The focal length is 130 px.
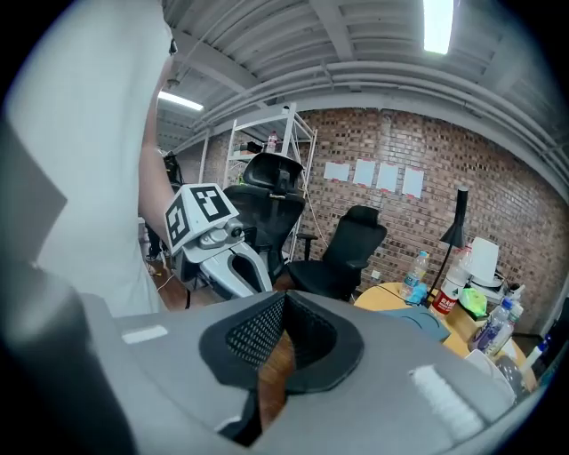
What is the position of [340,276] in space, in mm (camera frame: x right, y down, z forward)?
(494, 458, 1111)

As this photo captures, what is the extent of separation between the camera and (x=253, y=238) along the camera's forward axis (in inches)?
31.89

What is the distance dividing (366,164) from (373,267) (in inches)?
46.00

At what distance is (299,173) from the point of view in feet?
2.469

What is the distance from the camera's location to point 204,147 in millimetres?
2776

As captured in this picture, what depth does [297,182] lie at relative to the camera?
0.790m

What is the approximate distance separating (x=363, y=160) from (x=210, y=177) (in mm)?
3135

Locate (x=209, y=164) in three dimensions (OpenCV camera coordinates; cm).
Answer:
(-186.1, -148.8, 285.2)

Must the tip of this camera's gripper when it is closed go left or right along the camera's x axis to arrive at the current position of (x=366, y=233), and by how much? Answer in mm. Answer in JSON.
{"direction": "right", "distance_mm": 722}

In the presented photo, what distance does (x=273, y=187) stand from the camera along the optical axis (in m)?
0.654

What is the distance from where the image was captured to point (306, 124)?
1.281 meters

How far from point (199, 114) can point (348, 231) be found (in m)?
3.594

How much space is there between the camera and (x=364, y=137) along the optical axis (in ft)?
4.042

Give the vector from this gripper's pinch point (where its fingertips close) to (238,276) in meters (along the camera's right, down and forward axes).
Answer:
(-0.054, 0.013, 0.055)

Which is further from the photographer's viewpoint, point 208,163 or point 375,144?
point 208,163

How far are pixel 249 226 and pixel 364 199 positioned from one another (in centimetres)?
126.6

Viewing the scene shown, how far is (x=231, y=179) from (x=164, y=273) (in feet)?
6.224

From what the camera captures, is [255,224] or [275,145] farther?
[275,145]

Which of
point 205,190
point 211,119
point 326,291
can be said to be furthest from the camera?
point 211,119

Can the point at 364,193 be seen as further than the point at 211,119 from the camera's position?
No

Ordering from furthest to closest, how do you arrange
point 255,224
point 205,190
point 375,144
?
point 375,144 → point 255,224 → point 205,190

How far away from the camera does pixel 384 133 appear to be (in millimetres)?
1103

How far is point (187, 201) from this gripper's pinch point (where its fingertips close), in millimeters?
137

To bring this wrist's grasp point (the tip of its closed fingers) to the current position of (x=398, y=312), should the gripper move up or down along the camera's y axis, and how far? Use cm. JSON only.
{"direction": "down", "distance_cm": 20.9}

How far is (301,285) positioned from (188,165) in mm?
4510

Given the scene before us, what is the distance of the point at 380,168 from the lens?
3.934 feet

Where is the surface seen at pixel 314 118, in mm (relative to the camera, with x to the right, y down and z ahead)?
(382, -1439, 1499)
